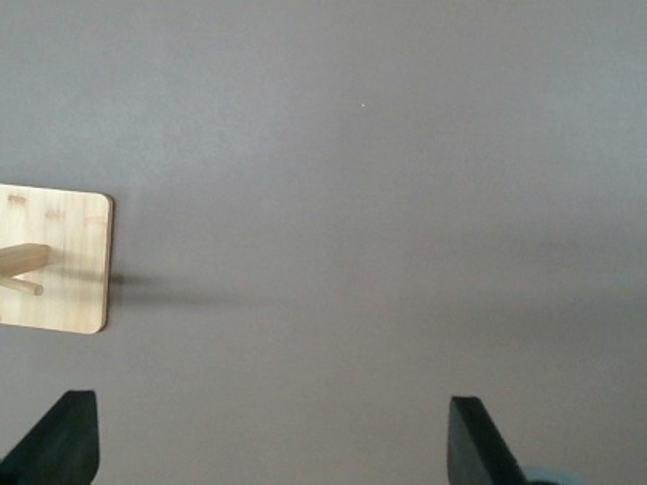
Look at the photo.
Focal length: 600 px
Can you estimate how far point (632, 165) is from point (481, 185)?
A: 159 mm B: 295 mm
A
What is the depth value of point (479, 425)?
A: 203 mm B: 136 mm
B
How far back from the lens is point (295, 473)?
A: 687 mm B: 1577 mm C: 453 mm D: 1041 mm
A
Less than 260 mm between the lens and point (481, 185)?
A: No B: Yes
A
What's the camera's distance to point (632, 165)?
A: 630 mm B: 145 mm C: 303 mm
A
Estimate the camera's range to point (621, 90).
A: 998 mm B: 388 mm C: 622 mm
C
